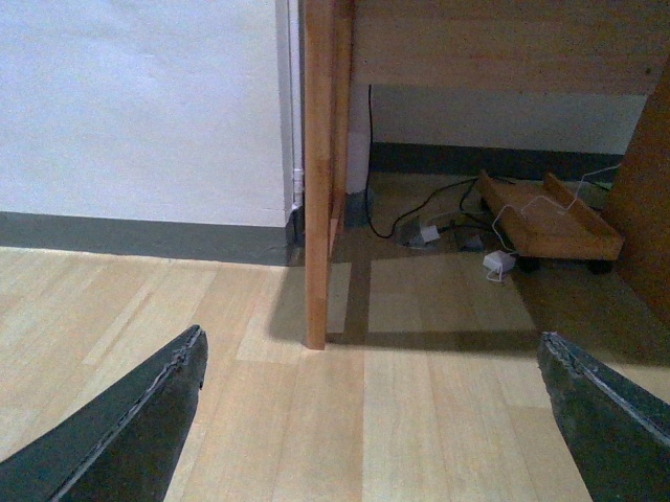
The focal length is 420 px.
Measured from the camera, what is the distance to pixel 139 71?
2.896 feet

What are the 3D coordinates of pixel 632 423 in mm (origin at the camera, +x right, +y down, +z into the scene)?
(53, 29, 73)

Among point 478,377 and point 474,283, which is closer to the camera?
point 478,377

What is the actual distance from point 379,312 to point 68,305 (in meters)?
0.688

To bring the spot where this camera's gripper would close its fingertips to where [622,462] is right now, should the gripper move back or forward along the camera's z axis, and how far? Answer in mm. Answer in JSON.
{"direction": "back", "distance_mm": 26}

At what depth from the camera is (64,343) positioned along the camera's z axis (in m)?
0.816

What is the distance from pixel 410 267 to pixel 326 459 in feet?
1.886

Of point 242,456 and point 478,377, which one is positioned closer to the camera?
point 242,456

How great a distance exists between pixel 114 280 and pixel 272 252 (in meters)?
0.387

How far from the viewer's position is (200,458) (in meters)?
0.618

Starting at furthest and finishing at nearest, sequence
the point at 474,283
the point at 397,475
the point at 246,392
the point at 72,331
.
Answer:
1. the point at 474,283
2. the point at 72,331
3. the point at 246,392
4. the point at 397,475

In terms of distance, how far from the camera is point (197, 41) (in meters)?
0.842

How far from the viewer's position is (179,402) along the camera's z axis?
0.085 meters

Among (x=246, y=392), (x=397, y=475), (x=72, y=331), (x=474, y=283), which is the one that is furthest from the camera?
(x=474, y=283)

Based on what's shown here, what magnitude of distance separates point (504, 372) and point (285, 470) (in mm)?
434

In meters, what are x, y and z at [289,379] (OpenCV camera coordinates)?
(-0.081, 0.221, 0.753)

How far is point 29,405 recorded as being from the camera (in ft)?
2.250

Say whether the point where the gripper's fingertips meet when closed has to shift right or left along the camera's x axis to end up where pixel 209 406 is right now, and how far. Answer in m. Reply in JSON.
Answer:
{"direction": "left", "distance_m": 0.218}

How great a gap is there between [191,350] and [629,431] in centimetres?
8.6

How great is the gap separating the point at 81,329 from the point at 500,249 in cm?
105.5

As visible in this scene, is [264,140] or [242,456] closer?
[242,456]

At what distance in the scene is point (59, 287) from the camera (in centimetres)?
97.3

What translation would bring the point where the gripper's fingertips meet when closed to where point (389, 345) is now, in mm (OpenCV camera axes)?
(101, 155, 730)

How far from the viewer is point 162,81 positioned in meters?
0.891

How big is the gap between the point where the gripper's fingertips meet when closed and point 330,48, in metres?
0.534

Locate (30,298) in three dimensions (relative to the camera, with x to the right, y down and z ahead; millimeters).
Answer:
(-686, 94, 935)

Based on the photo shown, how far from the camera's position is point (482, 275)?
1.055 m
